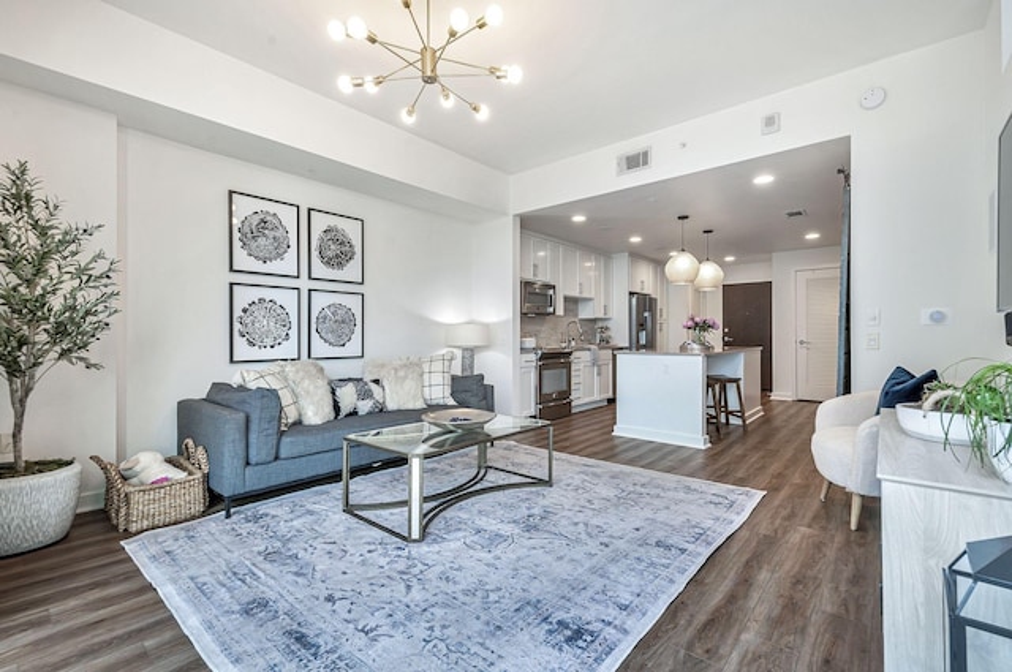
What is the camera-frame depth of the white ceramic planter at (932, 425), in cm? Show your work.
Edge pixels: (896, 416), (969, 433)
True span across the line of sight ≈ 22.7 cm
Span in the image = √((969 - 896)² + (433 - 416)²) = 75 px
Focal length ≈ 460 px
Distance from the camera = focal length · true span / span in the image = 460 · 22.7 / 75 = 139.2 cm
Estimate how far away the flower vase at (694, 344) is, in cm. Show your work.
Edge pixels: (679, 347), (714, 347)
True span across the line of sight ≈ 39.3 cm
Span in the image = 714 - 679 = 35 px
Distance from the camera = focal length · true span / span in the image = 460 · 39.3 / 35 = 516.5 cm
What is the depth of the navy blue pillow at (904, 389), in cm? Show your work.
Edge pixels: (880, 392), (939, 377)
True span across the line of sight ≈ 29.6 cm
Span in the image = √((939 - 880)² + (392 - 377)²) = 61 px
Distance from the camera = focal length · true span / span in the image = 460 · 29.6 / 61 = 223.2 cm
